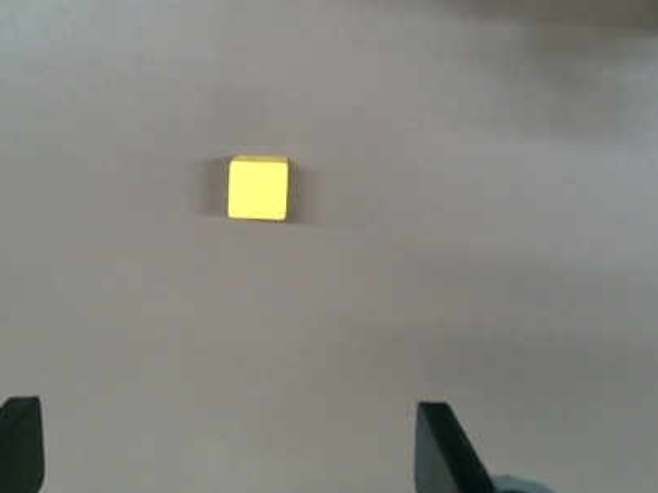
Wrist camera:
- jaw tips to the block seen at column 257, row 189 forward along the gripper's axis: 38.3 cm
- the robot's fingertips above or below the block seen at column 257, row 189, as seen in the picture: below
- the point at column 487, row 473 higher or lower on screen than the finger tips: lower
